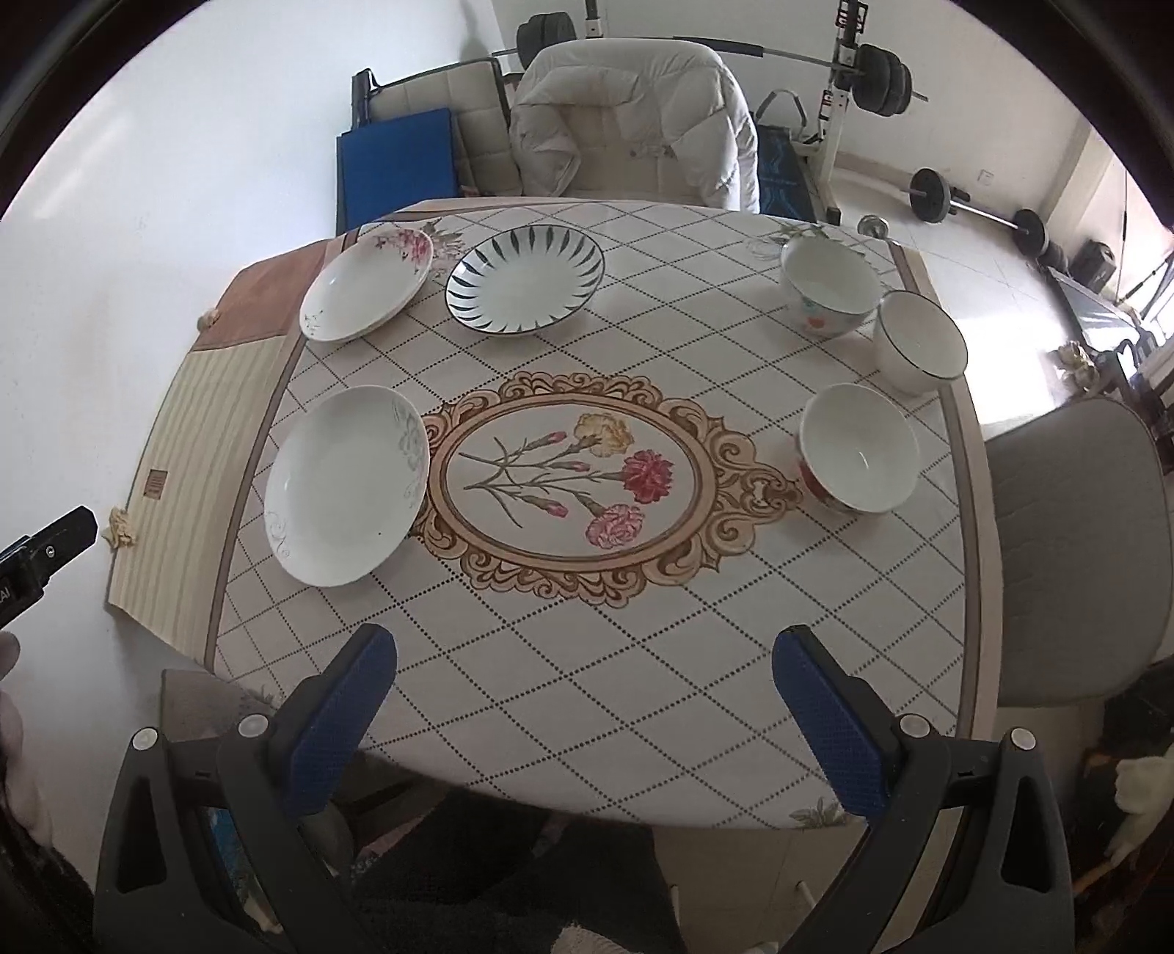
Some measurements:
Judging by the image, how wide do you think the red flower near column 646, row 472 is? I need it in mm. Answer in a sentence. Width-wise, the red flower near column 646, row 472 comes in at 46mm.
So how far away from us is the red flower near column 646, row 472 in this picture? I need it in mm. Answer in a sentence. The red flower near column 646, row 472 appears at a camera distance of 385mm.
